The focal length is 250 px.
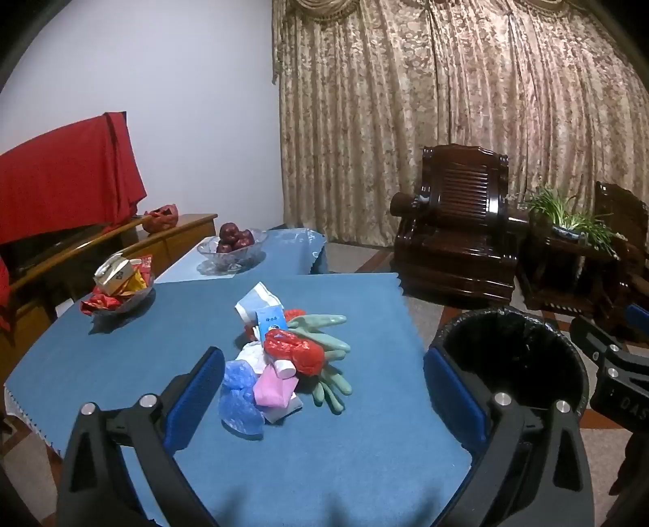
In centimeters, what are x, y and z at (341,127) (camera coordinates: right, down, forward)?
(16.3, -143.5, 208.4)

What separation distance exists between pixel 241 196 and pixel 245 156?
40.5 centimetres

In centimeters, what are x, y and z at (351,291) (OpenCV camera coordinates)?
(6.8, 3.9, 63.7)

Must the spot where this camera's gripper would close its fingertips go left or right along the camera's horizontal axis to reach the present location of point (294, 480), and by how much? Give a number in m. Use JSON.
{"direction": "left", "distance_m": 0.037}

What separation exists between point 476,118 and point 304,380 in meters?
2.17

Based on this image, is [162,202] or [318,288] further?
[162,202]

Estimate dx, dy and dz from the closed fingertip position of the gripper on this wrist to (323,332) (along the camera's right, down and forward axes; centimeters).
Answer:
(-0.2, 8.2, 37.1)

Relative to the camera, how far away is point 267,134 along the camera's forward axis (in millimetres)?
2279

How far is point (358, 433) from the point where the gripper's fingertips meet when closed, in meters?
0.25

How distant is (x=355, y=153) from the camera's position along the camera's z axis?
2148mm

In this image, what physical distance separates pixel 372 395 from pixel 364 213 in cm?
217.3

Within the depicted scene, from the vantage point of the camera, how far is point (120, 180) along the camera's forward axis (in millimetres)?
937

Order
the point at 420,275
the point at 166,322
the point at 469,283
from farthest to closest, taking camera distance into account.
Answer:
the point at 420,275 > the point at 469,283 > the point at 166,322

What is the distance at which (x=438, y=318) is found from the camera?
129.0cm

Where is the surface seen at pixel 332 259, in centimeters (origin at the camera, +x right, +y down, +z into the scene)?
(7.0, -14.3, 217.7)

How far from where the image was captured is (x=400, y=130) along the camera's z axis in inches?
72.10

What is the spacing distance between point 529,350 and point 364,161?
7.050 feet

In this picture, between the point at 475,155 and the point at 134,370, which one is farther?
the point at 475,155

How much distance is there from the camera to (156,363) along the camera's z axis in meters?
0.41

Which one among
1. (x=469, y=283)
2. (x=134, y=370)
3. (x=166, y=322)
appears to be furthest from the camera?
(x=469, y=283)

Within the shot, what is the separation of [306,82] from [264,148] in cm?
85.9

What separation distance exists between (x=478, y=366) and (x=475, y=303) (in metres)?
1.09

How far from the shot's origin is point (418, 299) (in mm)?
1487

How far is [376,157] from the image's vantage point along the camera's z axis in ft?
6.80

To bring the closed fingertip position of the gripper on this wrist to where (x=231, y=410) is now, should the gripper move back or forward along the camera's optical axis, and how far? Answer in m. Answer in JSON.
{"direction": "forward", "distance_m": 0.153}

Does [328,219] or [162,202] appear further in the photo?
[328,219]

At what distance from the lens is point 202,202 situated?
6.084ft
